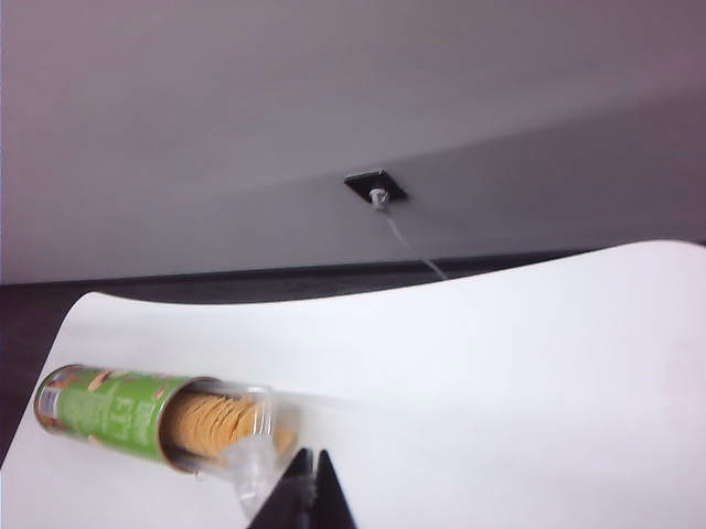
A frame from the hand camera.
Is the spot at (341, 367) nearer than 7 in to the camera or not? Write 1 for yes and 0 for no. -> 0
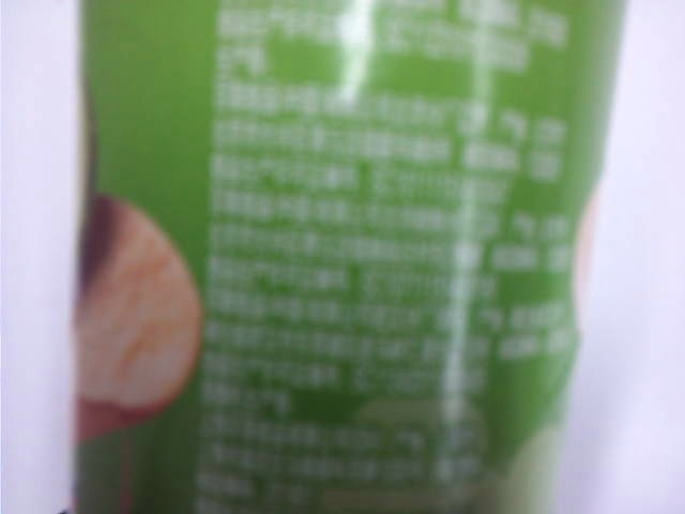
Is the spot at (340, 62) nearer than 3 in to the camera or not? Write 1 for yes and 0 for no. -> 1
